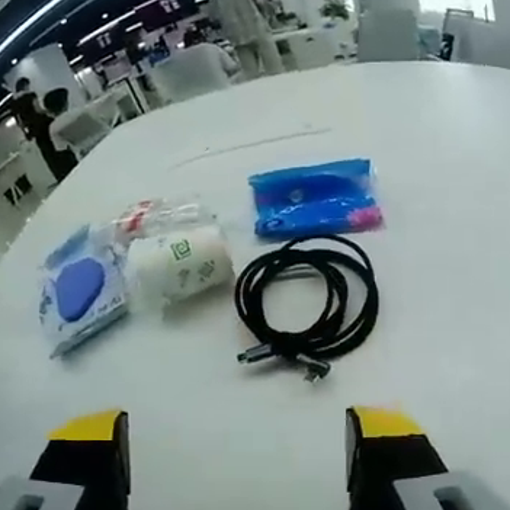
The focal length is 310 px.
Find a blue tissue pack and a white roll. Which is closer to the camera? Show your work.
Blue tissue pack: pixel (327, 198), depth ≈ 29.7 cm
White roll: pixel (173, 266), depth ≈ 25.1 cm
Compare the depths: 25.1 < 29.7
Closer to the camera: white roll
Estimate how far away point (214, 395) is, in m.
0.214
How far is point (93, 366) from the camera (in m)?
0.270
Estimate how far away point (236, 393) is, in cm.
21.1
